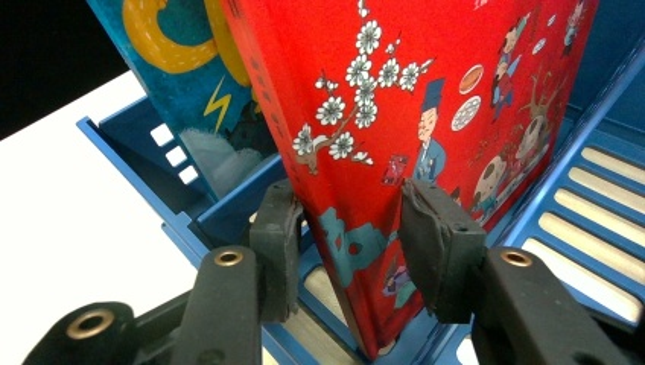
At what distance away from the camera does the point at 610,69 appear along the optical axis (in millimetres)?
207

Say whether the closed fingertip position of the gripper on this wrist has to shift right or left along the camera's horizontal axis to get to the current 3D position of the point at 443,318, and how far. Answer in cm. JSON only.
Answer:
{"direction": "right", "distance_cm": 1.9}

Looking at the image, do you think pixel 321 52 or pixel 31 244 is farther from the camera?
pixel 31 244

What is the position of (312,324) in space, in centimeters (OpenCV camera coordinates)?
(-0.5, 7.6, 17.5)

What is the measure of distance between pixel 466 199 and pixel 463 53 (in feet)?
0.243

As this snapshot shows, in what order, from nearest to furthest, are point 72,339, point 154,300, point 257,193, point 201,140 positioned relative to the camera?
point 72,339 → point 257,193 → point 201,140 → point 154,300

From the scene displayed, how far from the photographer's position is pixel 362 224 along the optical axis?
0.108m

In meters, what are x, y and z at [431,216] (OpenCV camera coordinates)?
(0.025, 0.008, 0.075)

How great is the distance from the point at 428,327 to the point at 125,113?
0.185m

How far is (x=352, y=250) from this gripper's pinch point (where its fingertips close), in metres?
0.017

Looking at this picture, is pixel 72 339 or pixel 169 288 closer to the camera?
pixel 72 339

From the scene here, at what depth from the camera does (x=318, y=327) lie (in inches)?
6.87

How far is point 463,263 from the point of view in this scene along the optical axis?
0.227 ft

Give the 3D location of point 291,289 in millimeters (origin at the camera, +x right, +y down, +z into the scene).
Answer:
(-7, 25, 75)

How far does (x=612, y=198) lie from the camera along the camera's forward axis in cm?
20.8

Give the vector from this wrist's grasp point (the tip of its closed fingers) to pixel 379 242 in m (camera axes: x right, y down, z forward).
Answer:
(0.012, 0.015, 0.006)

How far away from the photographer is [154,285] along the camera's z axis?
197 millimetres

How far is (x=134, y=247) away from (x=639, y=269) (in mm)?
297

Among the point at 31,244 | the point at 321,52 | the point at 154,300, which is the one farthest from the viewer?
the point at 31,244

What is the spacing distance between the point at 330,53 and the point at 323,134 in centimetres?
1.9

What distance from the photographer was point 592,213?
202 mm

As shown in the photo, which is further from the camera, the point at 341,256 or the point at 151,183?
the point at 151,183

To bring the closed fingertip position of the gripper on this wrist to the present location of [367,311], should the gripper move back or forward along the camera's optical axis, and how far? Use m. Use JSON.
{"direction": "forward", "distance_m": 0.020}

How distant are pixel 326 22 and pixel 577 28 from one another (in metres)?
0.156

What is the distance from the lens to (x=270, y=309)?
7.3 centimetres

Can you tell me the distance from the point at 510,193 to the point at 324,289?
0.122 meters

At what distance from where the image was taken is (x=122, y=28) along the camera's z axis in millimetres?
119
